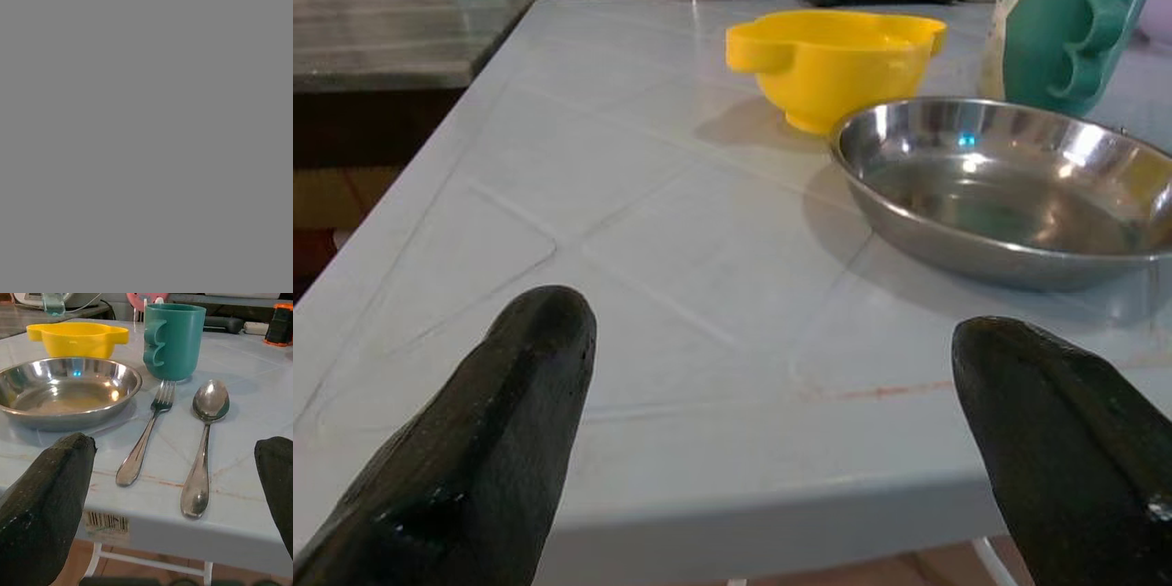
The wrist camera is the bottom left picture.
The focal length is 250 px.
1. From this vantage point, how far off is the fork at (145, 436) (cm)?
22.7 cm.
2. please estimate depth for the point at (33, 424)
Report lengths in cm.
22.6 cm.
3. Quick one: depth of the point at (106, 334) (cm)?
33.3 cm.
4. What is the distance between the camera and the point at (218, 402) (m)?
0.252 m.
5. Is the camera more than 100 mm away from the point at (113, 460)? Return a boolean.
True
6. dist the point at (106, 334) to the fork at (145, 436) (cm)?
18.4 cm.
